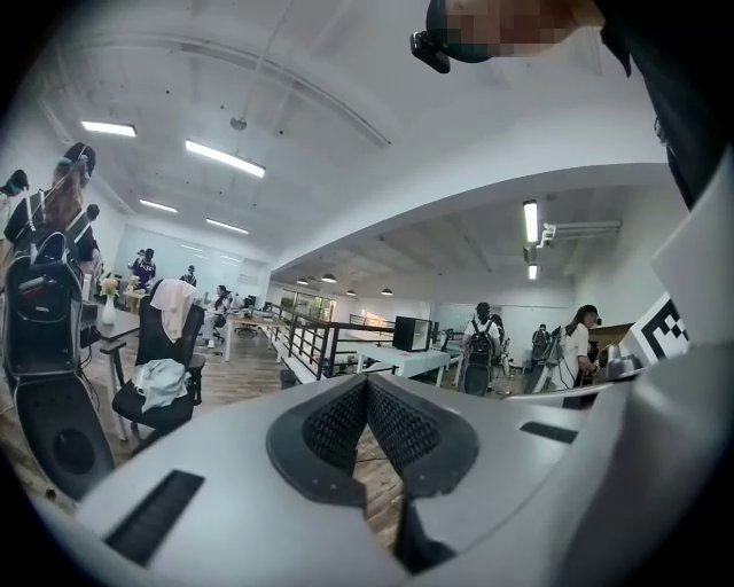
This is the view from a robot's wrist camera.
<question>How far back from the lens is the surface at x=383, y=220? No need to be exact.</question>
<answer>1.7 m.</answer>
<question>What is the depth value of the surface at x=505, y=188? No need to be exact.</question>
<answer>0.9 m.</answer>
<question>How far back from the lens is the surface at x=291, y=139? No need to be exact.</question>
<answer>2.1 m.</answer>
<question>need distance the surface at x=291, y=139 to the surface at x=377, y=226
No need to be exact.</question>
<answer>2.2 m.</answer>
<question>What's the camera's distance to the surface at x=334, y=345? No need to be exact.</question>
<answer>2.2 m.</answer>
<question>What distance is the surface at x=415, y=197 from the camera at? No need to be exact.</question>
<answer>1.4 m.</answer>
